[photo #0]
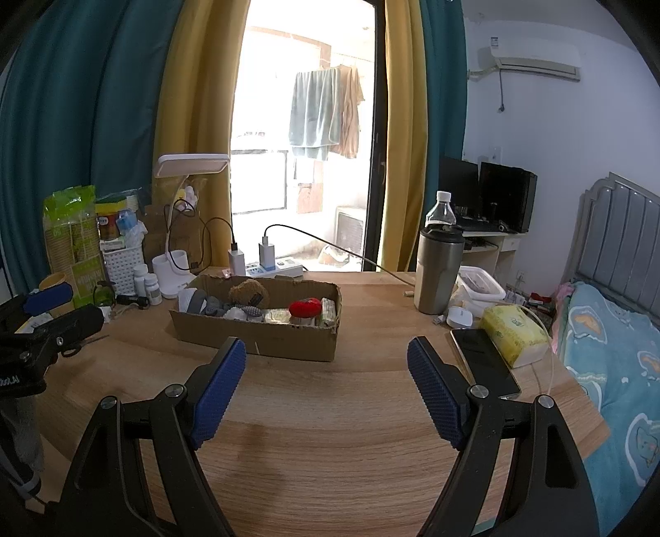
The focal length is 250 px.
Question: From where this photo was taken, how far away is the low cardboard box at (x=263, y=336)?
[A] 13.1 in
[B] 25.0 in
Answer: A

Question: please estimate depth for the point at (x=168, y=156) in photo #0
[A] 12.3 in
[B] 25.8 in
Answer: A

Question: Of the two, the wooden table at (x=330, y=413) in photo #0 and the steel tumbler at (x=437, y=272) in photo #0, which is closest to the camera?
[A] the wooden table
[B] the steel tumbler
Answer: A

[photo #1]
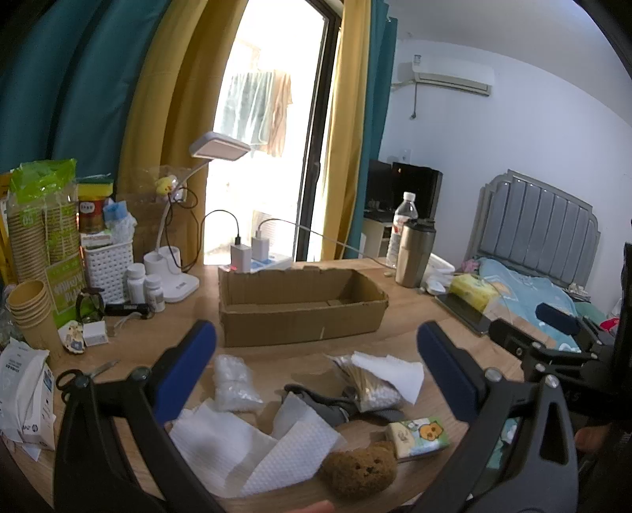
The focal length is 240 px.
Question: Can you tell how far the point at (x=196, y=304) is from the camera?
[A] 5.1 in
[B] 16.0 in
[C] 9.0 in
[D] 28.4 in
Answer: B

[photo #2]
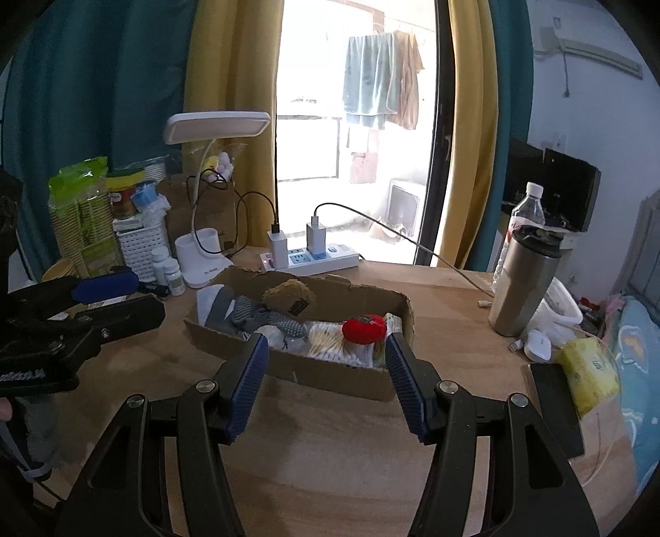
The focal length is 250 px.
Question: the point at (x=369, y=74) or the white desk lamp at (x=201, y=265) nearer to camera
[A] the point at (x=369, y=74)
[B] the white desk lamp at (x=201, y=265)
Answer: B

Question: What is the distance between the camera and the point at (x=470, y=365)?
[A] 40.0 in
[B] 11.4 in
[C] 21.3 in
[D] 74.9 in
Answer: B

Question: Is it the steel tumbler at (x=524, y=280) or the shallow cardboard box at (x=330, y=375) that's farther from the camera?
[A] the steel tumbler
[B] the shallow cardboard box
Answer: A

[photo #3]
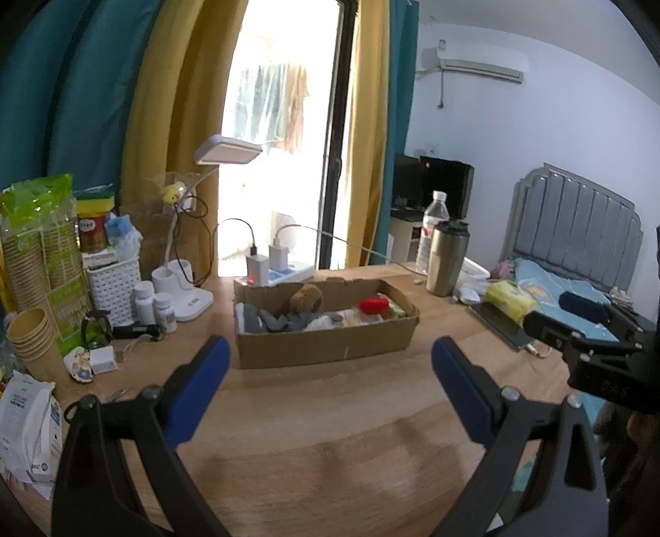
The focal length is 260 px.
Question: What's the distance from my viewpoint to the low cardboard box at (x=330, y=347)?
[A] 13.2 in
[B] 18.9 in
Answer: A

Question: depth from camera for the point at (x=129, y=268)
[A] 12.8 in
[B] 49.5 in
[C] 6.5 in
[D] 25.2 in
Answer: A

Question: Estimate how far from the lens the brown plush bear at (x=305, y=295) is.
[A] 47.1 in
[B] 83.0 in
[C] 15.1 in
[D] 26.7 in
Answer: C

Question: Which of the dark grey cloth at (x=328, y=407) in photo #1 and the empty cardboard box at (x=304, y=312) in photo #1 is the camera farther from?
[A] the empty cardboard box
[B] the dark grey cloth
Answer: A

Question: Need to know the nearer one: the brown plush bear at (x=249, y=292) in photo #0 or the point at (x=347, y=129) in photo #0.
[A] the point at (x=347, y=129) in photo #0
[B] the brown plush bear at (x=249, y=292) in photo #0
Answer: B

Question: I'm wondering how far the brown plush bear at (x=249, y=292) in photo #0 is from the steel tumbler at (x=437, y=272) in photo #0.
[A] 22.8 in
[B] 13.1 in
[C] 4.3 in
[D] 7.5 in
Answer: B

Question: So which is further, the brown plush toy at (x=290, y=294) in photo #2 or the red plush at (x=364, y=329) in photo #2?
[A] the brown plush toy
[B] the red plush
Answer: A

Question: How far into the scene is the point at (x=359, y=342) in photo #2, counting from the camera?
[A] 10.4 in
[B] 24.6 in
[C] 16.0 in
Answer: A

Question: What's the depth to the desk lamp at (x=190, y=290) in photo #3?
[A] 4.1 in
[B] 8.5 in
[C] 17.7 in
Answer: C

